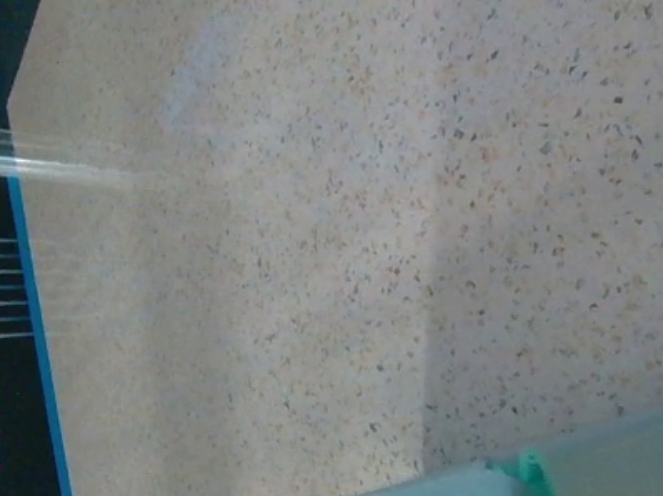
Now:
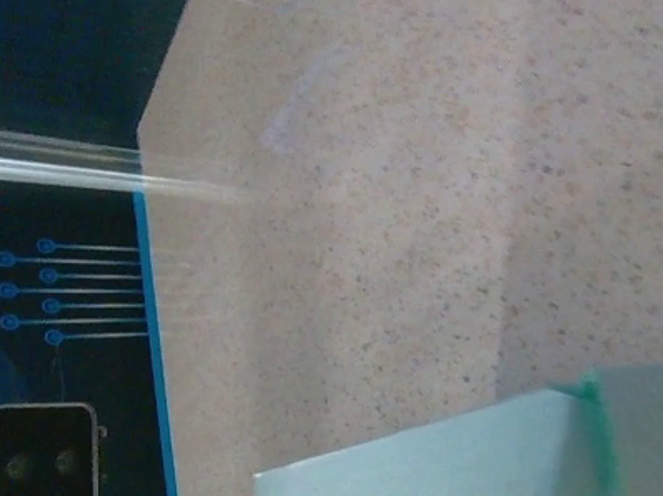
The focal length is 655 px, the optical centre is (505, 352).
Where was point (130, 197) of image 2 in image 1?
[4, 183]
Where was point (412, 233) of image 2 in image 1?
[315, 211]
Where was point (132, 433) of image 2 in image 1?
[19, 444]
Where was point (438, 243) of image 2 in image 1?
[344, 220]
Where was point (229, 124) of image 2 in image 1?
[109, 96]
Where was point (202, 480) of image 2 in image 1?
[101, 491]
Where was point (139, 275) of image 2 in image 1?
[19, 269]
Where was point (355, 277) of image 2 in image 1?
[255, 261]
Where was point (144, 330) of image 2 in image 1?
[28, 329]
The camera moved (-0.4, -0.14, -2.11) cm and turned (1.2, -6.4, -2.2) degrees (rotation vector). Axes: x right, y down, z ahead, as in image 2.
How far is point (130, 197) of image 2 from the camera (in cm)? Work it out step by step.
In image 1: (4, 183)
Lens distortion: too large to triangulate
Depth ~ 82.6 cm
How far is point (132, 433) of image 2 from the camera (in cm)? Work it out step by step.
In image 1: (19, 444)
Lens distortion: too large to triangulate
Depth ~ 76.1 cm
